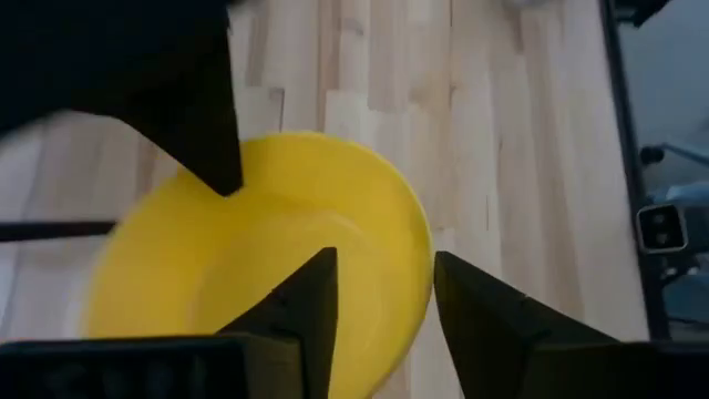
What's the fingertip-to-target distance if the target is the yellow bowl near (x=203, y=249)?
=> 9.2 centimetres
